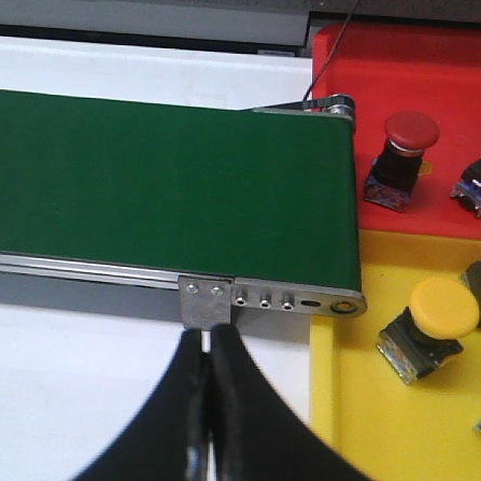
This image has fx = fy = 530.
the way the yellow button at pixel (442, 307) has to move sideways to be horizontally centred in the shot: left.
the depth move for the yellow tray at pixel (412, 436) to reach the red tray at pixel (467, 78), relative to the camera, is farther
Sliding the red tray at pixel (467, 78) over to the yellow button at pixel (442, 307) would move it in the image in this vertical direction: down.
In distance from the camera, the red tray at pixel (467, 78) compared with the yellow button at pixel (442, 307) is farther.
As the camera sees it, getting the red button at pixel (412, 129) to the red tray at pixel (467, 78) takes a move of 109 mm to the right, 77 mm up and 146 mm forward.
